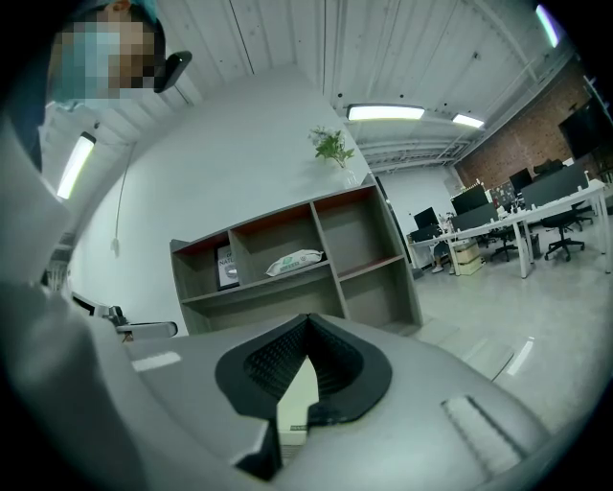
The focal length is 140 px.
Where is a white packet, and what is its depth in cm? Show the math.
Pixel: (301, 258)
Edge pixels: (266, 271), (319, 252)
Apparent size = sqrt((319 - 266)^2 + (271 - 252)^2) = 56 px
True size ≈ 19.1 cm
Depth = focal length * true size / apparent size = 140 * 19.1 / 56 = 47.8 cm
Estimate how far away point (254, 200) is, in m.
0.630
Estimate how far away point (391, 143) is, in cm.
234.2
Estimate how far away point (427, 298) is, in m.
1.766
